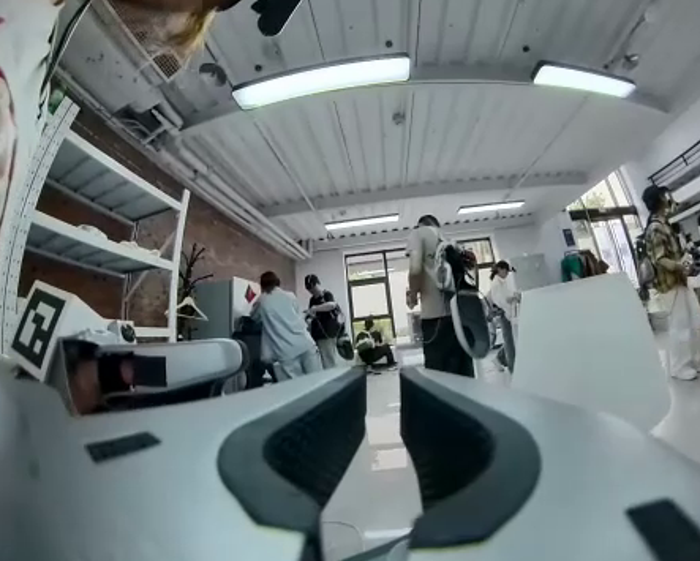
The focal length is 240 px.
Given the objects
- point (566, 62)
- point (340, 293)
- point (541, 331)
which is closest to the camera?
point (541, 331)

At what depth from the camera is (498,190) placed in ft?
10.44

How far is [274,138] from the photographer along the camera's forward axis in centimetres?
225.7

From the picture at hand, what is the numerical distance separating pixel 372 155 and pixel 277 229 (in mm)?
1997

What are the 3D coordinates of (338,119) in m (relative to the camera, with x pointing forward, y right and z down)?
(2.066, -0.144, -1.602)

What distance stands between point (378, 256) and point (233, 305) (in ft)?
11.28

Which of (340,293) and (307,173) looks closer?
(307,173)

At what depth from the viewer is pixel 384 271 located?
503.4 centimetres

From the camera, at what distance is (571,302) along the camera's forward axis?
7.92 inches

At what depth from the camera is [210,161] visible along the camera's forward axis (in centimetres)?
249.8

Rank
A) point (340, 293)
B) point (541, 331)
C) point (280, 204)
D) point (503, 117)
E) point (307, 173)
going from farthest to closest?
point (340, 293)
point (280, 204)
point (307, 173)
point (503, 117)
point (541, 331)

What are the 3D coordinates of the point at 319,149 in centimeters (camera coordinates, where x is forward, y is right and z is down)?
(250.6, -37.6, -150.6)

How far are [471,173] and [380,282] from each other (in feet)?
9.35

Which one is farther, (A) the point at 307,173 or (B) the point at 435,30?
(A) the point at 307,173

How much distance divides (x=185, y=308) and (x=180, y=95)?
186.7 centimetres

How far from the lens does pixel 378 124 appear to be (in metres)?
2.15

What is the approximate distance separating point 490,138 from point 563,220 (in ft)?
12.52

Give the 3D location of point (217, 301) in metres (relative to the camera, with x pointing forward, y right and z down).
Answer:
(2.255, -1.316, 0.224)

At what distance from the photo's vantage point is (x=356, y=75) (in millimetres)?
1225

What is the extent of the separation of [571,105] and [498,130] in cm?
93.7

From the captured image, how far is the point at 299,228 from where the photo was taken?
4.65 meters

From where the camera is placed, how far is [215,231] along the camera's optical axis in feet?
9.56

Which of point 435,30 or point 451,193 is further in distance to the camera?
point 451,193
